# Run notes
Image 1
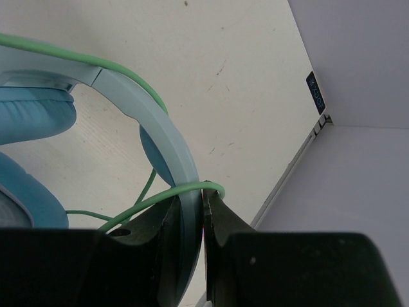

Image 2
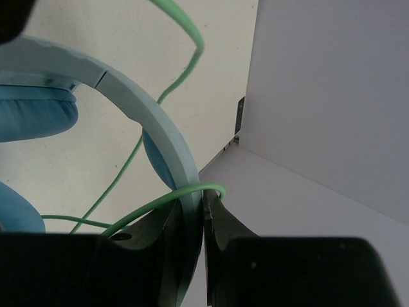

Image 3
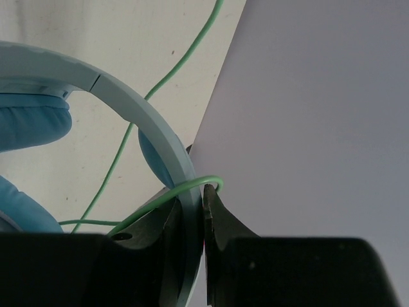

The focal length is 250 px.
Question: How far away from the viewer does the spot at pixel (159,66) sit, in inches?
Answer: The depth of the spot at pixel (159,66) is 15.1 inches.

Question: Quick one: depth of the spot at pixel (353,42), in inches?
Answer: From the viewpoint of this photo, the spot at pixel (353,42) is 18.2 inches away.

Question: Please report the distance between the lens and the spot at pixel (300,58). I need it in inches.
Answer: The camera sees the spot at pixel (300,58) at a depth of 20.4 inches.

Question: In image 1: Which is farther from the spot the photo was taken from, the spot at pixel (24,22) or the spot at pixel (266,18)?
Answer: When the spot at pixel (24,22) and the spot at pixel (266,18) are compared by camera distance, the farther is the spot at pixel (266,18).

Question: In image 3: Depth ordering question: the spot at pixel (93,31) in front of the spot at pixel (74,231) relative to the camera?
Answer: Yes

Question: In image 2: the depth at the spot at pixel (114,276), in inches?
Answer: The spot at pixel (114,276) has a depth from the camera of 1.7 inches.

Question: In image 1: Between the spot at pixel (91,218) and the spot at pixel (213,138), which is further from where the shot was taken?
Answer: Given the spot at pixel (213,138) and the spot at pixel (91,218), the farther one from the lens is the spot at pixel (213,138).

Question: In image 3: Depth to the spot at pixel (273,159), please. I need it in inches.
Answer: The distance from the camera to the spot at pixel (273,159) is 24.9 inches.

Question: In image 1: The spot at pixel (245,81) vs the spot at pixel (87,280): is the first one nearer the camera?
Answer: No

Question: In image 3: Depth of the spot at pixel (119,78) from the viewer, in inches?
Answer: From where the picture was taken, the spot at pixel (119,78) is about 12.7 inches away.

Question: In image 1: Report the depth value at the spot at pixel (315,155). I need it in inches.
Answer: The photo places the spot at pixel (315,155) at a depth of 25.3 inches.

